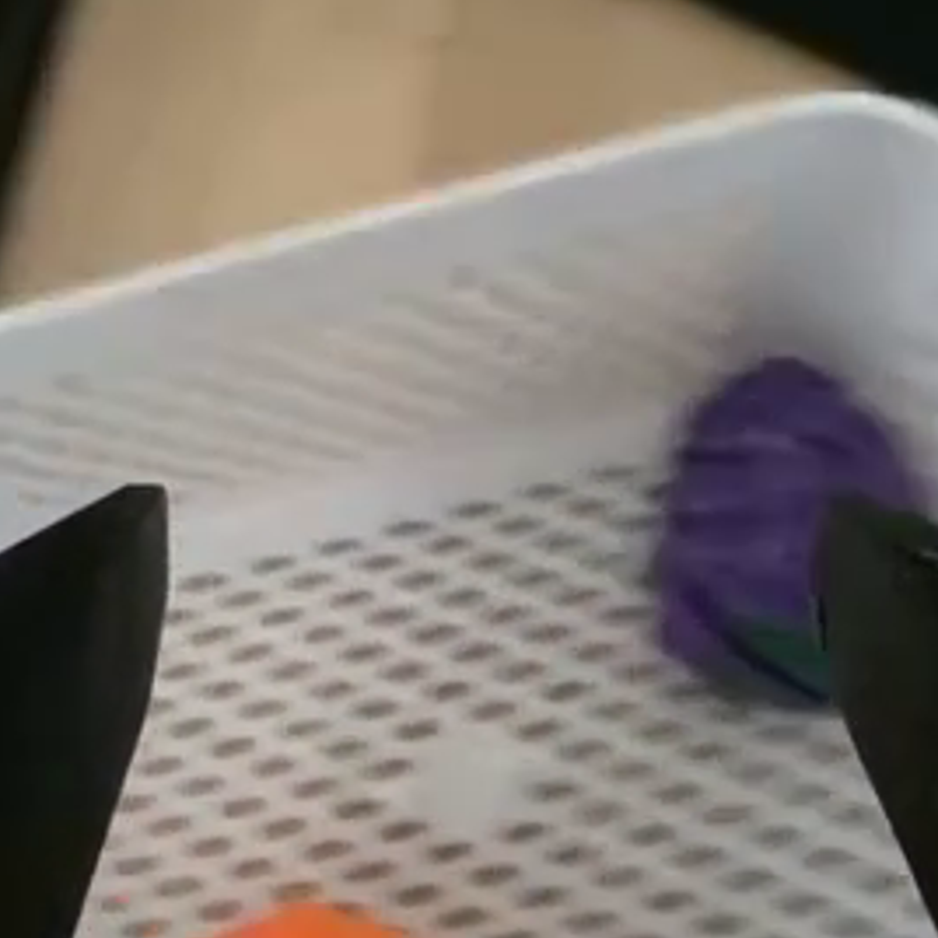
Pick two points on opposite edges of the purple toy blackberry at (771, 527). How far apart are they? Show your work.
Physical size ~ 5.3 cm
Opposite edges: (701, 671), (841, 385)
Size in the image = sqrt((841 - 701)**2 + (671 - 385)**2) = 318 px
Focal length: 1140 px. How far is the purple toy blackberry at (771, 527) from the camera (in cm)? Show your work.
Distance = focal length * physical size / size in the image = 1140 * 5.3 / 318 = 19.0 cm
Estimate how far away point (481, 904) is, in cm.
19.8
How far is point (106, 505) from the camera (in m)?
0.098
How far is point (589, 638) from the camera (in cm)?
21.6
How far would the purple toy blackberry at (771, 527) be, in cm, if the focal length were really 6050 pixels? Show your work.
Distance = focal length * physical size / size in the image = 6050 * 5.3 / 318 = 100.8 cm
